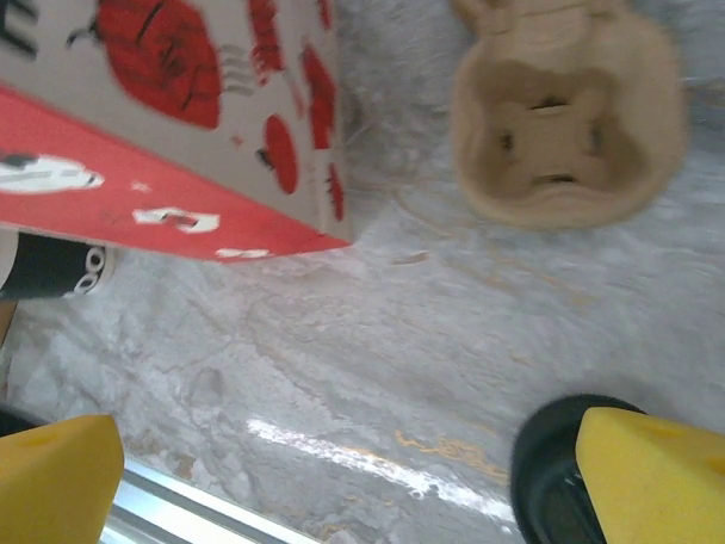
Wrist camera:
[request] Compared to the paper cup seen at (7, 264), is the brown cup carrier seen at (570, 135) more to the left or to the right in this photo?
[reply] right
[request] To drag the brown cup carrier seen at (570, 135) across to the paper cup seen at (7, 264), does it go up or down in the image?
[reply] down
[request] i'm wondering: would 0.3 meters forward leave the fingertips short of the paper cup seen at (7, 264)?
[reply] no
